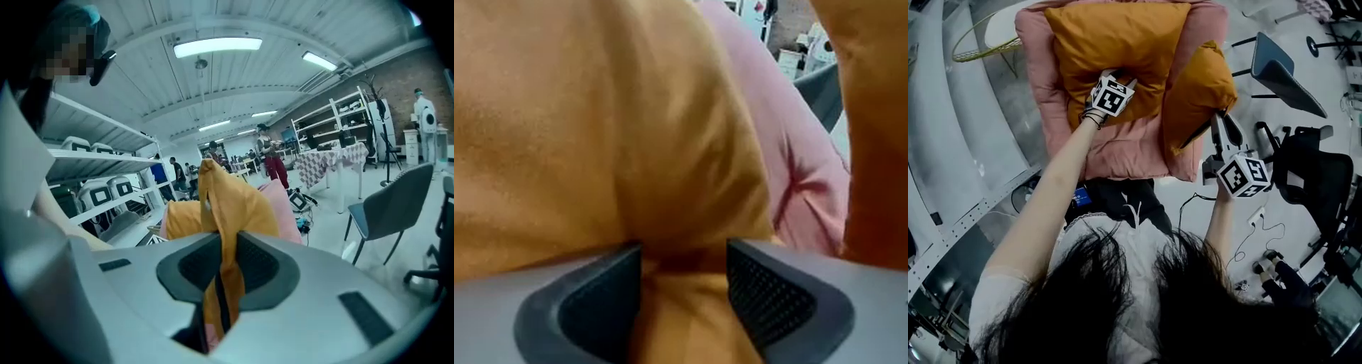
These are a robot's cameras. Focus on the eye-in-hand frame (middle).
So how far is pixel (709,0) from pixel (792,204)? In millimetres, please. 325
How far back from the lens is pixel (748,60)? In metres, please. 0.246
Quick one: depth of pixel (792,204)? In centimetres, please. 28.5
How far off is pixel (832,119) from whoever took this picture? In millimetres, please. 788
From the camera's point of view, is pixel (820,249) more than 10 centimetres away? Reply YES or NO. YES
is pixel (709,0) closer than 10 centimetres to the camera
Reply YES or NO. NO
